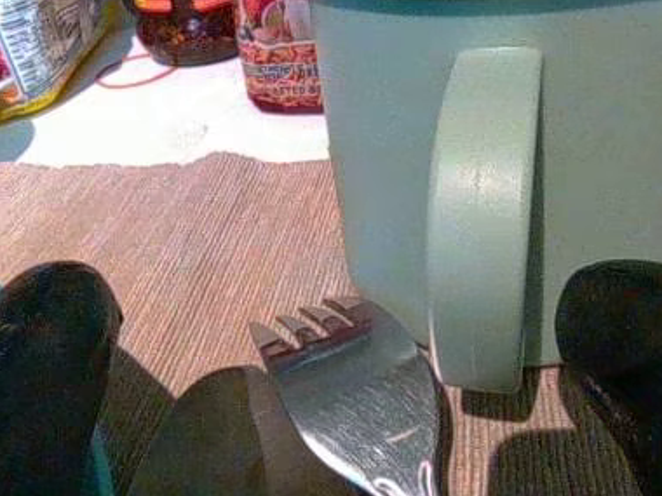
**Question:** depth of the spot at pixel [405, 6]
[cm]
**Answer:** 10.5

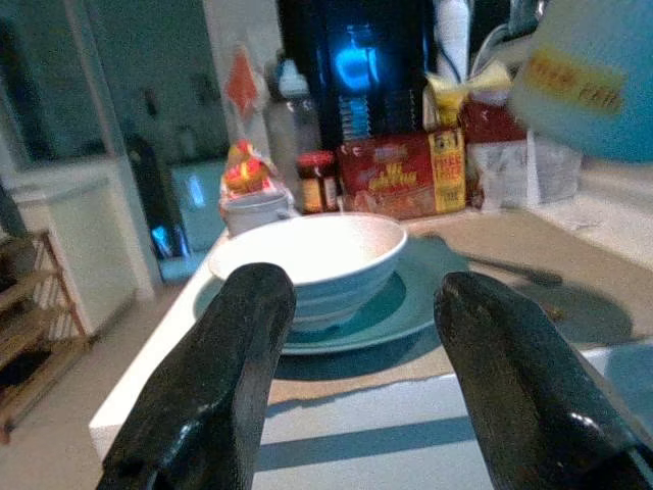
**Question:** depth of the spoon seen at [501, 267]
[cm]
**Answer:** 39.4

